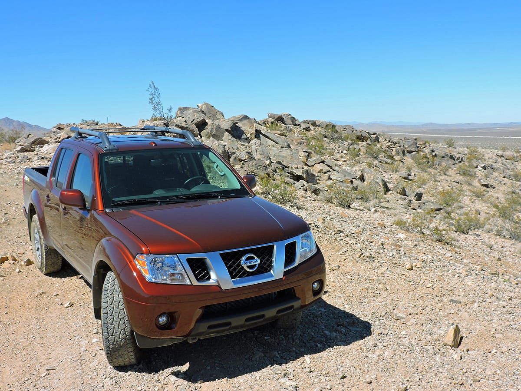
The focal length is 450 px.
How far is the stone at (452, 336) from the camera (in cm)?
424.6
